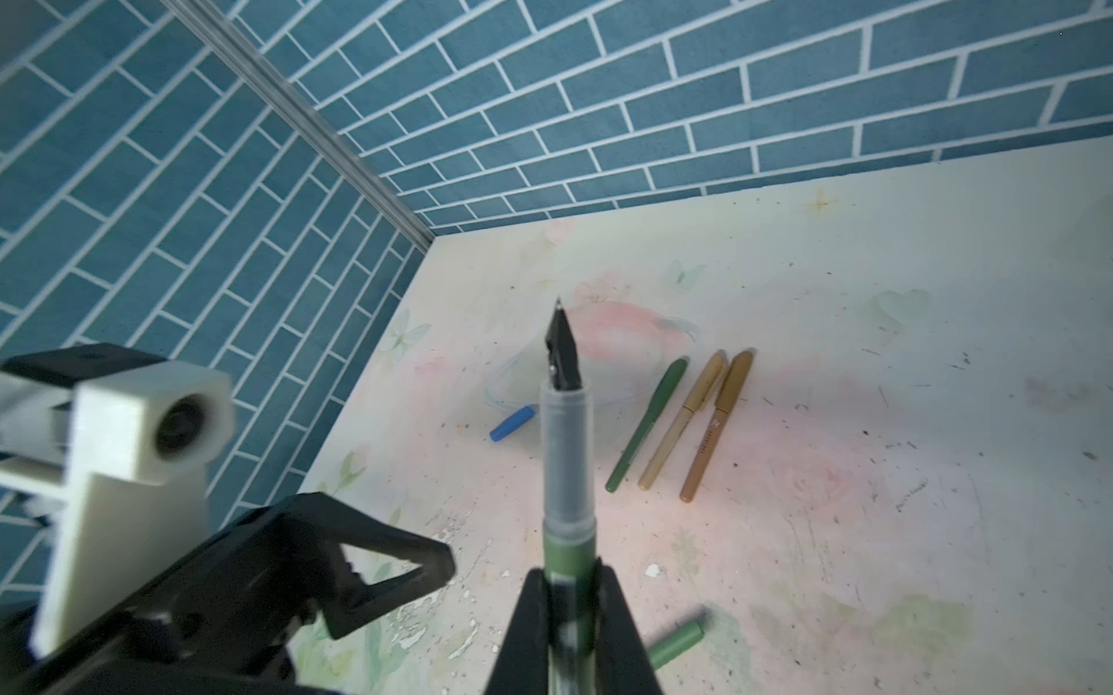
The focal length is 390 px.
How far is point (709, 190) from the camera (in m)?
0.492
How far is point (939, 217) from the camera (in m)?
0.343
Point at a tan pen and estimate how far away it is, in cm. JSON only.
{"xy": [739, 365], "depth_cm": 35.5}
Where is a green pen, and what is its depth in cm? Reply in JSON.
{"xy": [674, 372], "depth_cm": 38.5}
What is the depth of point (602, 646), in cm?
7.0
